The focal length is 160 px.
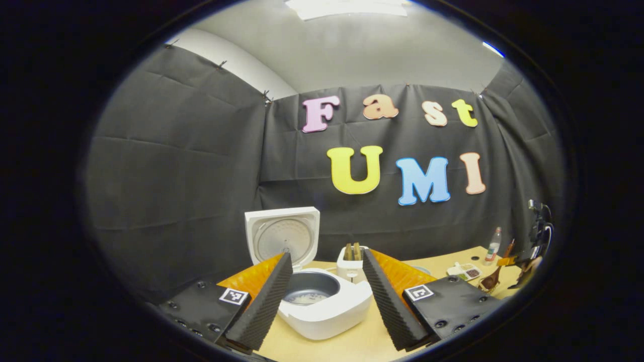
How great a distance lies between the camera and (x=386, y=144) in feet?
2.068

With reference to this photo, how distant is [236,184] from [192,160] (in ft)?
1.002

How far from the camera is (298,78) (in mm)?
2402

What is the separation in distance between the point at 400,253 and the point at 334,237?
1.016 feet

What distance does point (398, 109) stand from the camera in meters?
0.614

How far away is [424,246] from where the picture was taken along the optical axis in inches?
21.47

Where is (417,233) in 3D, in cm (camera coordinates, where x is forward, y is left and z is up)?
(56.2, -40.2, -24.2)

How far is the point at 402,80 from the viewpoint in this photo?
6.775ft

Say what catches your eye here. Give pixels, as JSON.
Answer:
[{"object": "bench", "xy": [347, 347]}, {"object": "wooden spoon", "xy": [490, 282]}]

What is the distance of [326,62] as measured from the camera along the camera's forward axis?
1941mm

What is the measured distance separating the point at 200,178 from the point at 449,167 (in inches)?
43.73

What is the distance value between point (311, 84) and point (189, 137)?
9.461 ft

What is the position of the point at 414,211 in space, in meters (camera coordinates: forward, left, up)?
(0.575, -0.378, -0.135)

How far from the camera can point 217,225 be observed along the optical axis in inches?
25.65

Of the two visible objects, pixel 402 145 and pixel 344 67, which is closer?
pixel 402 145

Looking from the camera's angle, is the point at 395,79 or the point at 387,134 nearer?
the point at 387,134

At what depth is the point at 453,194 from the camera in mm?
518

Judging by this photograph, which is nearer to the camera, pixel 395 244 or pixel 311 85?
pixel 395 244
